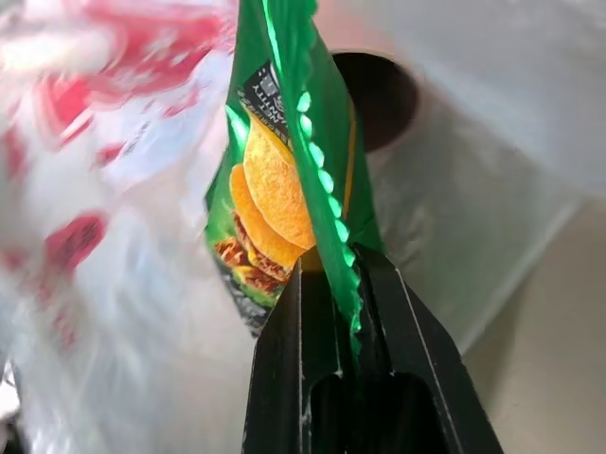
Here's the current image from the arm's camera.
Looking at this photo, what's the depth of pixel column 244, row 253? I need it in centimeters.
12.6 centimeters

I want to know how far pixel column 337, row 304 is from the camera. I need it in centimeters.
6.8 centimeters

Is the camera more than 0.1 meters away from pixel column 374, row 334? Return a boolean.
false

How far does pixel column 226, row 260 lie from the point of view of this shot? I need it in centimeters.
13.4 centimeters

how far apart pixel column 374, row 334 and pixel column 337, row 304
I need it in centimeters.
0.9 centimeters

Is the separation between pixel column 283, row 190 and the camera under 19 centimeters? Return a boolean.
true

